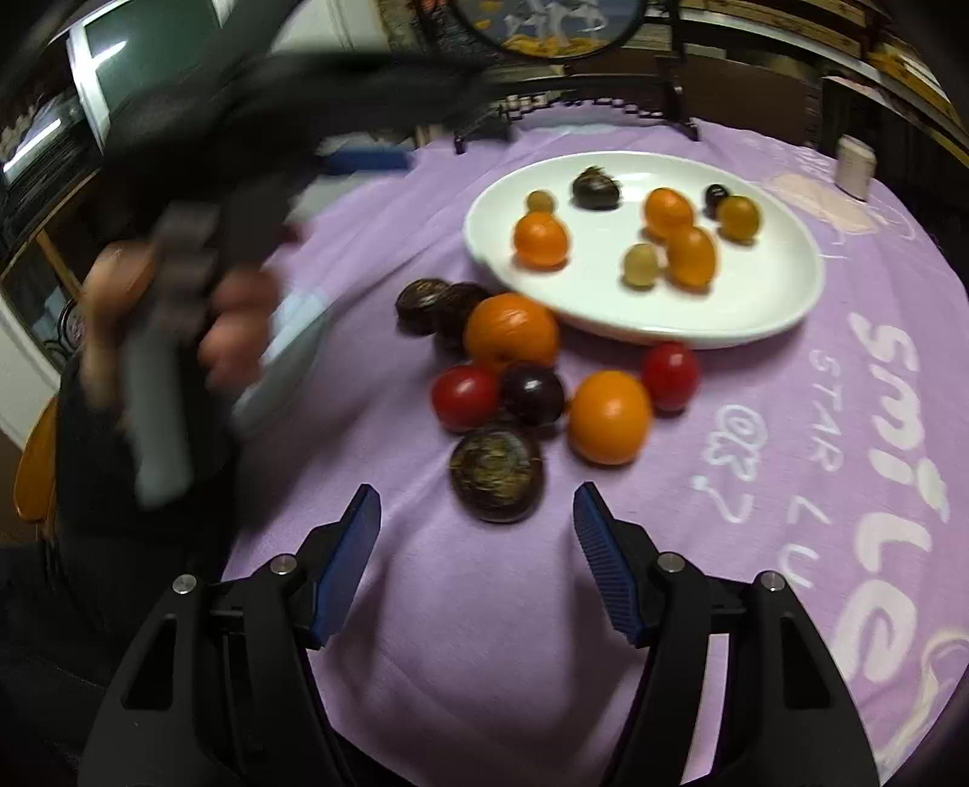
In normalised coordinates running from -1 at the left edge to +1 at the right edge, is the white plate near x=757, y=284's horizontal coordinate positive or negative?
Positive
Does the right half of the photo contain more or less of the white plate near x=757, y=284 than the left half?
More
